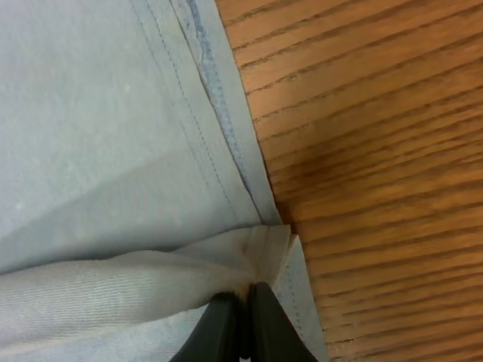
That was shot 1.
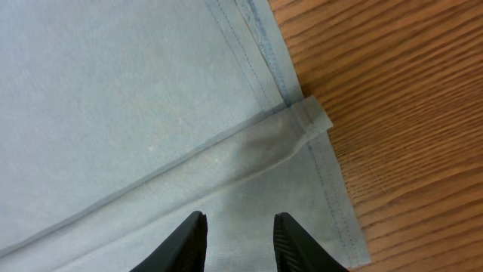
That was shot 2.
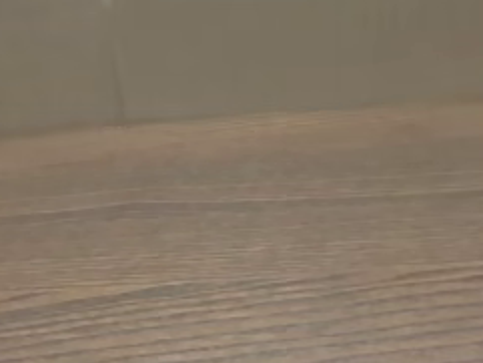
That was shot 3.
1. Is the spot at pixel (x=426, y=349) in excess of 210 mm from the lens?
Yes.
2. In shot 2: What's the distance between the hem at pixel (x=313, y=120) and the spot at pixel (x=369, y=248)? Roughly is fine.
107 mm.
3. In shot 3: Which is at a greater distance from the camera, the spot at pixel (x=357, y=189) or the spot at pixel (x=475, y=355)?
The spot at pixel (x=357, y=189).
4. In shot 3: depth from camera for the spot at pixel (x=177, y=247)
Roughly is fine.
450 mm.
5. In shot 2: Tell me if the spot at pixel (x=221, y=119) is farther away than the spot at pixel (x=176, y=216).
No.
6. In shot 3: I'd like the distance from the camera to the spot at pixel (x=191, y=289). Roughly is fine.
410 mm.
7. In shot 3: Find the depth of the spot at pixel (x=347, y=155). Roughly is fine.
546 mm.
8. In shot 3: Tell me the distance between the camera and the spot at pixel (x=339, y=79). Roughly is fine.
618 mm.
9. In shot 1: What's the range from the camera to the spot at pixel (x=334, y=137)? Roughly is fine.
137 mm.
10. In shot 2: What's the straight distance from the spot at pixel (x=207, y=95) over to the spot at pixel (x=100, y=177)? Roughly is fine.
113 mm.
